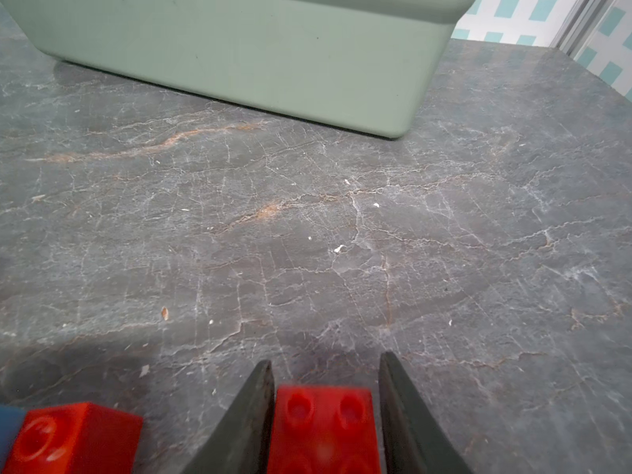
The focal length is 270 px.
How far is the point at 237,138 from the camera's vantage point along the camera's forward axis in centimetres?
23.1

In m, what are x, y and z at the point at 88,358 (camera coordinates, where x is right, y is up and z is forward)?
(-0.105, -0.052, 0.127)

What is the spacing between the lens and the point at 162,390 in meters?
0.12

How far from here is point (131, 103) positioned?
0.834 feet

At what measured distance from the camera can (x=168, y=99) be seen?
26.1 cm

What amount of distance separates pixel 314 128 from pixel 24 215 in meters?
0.21

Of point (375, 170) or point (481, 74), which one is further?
point (481, 74)

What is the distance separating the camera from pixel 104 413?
0.09 metres

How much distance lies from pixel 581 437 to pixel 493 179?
16.6 cm

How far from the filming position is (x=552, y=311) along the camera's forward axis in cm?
15.2

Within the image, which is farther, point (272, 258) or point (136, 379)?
point (272, 258)

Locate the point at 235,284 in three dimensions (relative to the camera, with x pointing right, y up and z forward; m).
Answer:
(-0.045, -0.025, 0.152)

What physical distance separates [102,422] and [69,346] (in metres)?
0.06

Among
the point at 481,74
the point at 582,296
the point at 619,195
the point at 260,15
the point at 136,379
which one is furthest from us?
the point at 481,74

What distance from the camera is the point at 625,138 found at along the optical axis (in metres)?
0.27

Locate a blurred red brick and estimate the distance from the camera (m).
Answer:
(321, 426), 0.074 m

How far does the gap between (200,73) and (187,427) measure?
25.7 centimetres

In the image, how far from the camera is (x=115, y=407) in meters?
0.12
